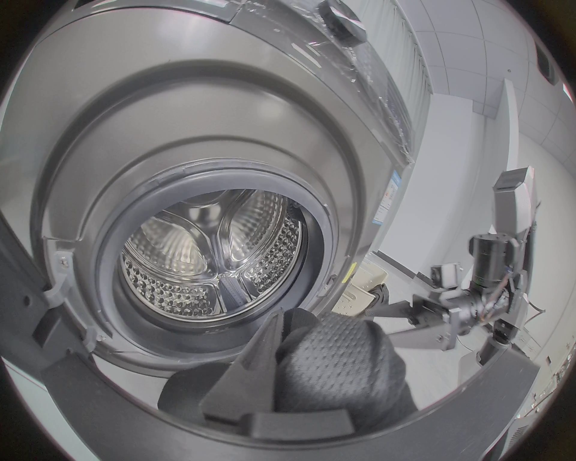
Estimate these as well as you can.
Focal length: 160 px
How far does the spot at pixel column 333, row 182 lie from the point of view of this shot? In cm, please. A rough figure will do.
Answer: 19 centimeters
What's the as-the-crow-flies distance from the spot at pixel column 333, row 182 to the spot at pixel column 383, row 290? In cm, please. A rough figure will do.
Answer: 67 centimeters
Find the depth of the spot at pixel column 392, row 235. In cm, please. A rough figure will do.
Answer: 204 centimeters
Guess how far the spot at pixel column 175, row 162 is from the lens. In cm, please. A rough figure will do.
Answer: 9 centimeters
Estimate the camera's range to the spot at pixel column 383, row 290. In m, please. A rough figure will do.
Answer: 0.62 meters
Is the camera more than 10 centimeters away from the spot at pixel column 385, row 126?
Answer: yes
